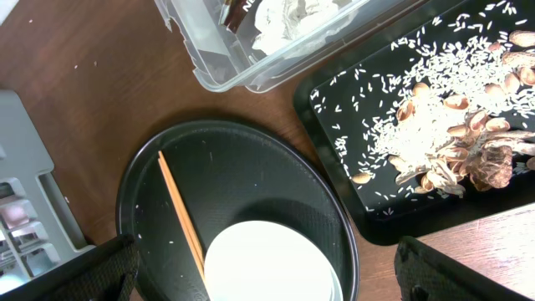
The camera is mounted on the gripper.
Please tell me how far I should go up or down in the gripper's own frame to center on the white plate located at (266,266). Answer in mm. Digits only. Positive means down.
216
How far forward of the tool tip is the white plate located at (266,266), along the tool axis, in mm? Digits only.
189
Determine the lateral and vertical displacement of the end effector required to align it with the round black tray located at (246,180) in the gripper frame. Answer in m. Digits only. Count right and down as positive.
-0.026, 0.110
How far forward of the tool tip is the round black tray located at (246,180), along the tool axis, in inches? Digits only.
9.1
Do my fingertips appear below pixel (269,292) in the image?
no
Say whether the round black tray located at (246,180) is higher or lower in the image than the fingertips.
higher
